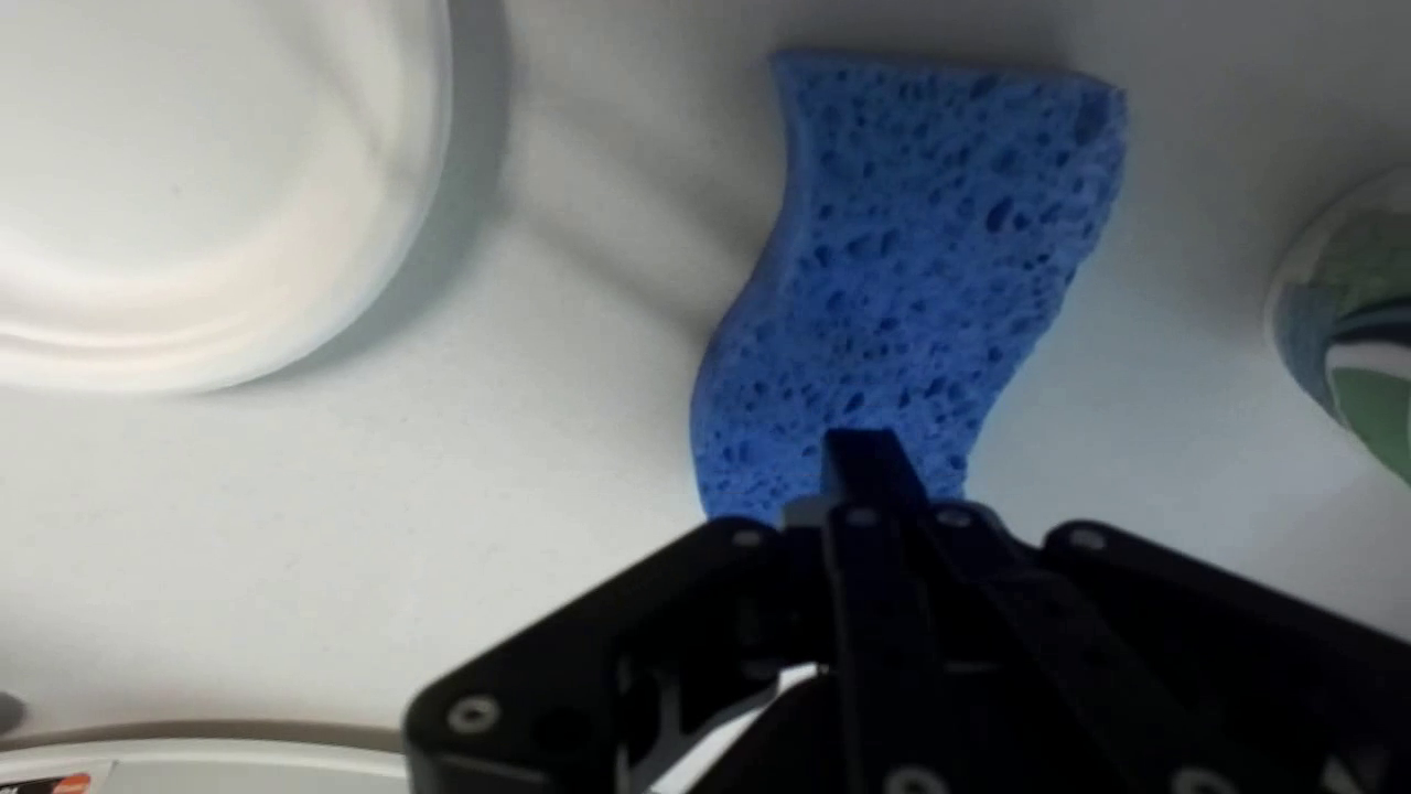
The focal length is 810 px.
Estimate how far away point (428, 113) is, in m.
0.153
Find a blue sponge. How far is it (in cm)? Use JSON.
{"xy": [952, 161], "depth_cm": 15.5}
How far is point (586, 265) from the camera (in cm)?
18.1
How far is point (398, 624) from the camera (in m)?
0.236
